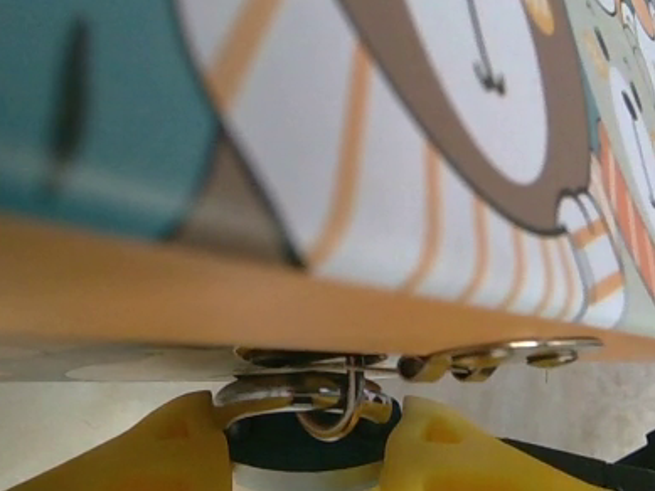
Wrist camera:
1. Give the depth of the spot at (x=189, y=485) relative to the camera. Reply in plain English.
Around 7.1 cm.
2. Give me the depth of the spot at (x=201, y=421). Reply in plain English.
8.5 cm from the camera.
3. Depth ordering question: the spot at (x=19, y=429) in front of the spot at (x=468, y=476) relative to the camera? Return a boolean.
false
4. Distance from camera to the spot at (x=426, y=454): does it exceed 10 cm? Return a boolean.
false
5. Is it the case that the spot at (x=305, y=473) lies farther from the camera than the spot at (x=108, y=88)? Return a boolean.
true
